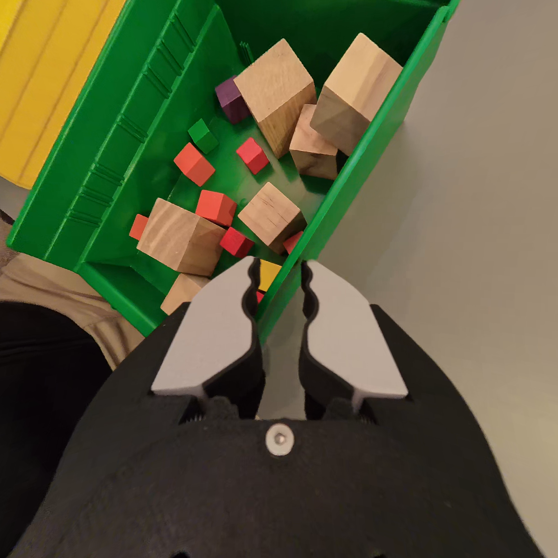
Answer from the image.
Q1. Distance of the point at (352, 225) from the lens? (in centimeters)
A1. ~21.0 cm

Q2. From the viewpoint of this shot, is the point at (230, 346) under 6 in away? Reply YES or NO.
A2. YES

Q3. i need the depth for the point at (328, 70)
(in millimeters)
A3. ~198 mm

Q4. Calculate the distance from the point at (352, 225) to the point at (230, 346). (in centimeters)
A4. ~17.3 cm

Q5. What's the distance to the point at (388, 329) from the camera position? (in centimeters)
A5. ~8.2 cm

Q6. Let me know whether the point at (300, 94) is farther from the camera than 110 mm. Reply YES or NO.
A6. YES

